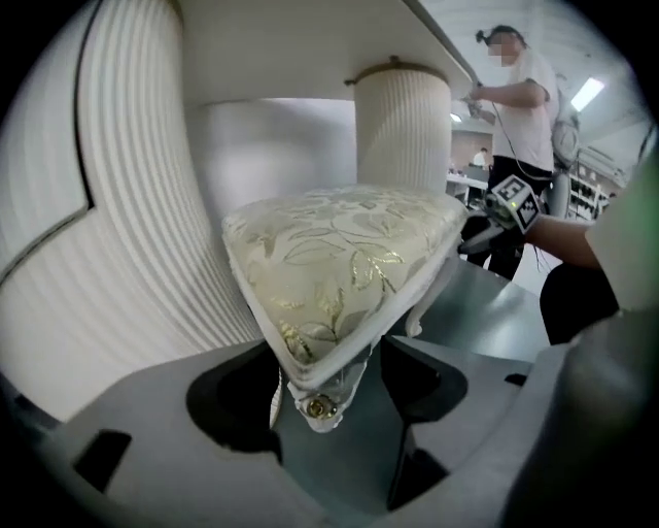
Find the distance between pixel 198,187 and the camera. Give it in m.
Roughly 0.319 m.
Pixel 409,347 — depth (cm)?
Approximately 6.6 cm.
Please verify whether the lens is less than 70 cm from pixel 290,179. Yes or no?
yes
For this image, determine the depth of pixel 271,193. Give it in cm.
Pixel 271,193 sits about 47.7 cm away.
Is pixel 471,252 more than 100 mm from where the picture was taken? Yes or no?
yes
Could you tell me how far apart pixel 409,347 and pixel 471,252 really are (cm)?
Just about 27.7 cm.
